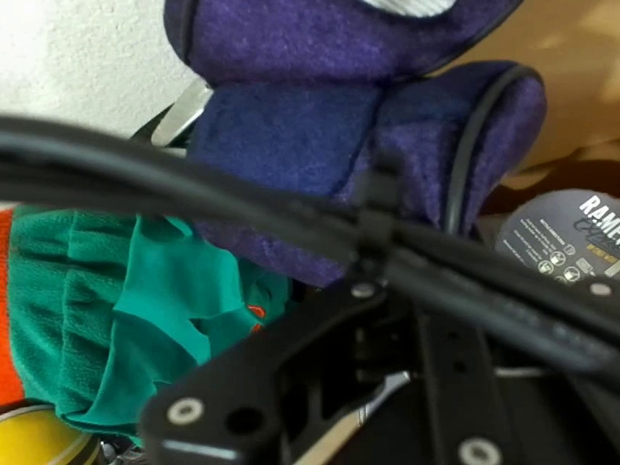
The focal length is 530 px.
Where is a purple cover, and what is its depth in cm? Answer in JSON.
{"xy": [289, 11], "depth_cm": 19.1}
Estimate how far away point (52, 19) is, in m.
0.490
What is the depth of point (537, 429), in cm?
8.4
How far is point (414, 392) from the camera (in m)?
0.090
